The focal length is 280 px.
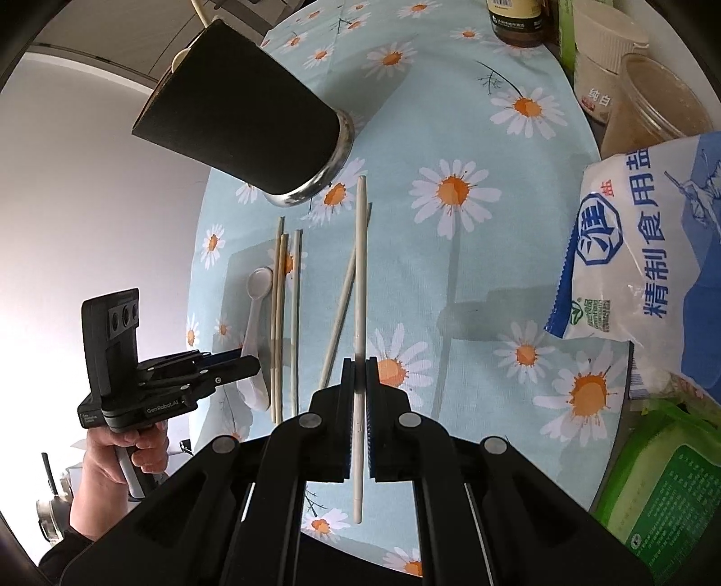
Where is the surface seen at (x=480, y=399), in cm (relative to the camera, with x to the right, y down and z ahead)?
(7.6, 6.2, 15.2)

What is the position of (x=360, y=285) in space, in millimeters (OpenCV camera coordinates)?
(1, -6, 131)

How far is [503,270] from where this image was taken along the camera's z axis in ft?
0.501

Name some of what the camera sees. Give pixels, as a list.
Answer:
- green packet (667,492)
- salt bag (645,253)
- pale chopstick (359,280)

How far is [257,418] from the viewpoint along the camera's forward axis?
0.250 meters

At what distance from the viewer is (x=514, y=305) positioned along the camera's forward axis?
0.148 m

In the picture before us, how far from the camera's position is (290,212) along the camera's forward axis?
0.250m

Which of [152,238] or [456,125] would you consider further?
[152,238]

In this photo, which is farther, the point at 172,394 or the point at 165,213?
the point at 165,213

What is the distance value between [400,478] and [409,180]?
18.8 cm

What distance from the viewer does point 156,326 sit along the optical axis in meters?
1.128

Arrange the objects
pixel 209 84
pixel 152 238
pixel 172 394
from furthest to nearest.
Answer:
pixel 152 238 > pixel 172 394 > pixel 209 84

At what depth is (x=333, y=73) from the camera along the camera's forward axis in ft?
0.819

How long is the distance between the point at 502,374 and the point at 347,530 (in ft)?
0.638

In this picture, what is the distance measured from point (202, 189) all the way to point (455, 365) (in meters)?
1.678

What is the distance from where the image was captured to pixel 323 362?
0.214 m

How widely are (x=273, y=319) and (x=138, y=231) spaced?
132.6 centimetres

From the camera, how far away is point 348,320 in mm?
206
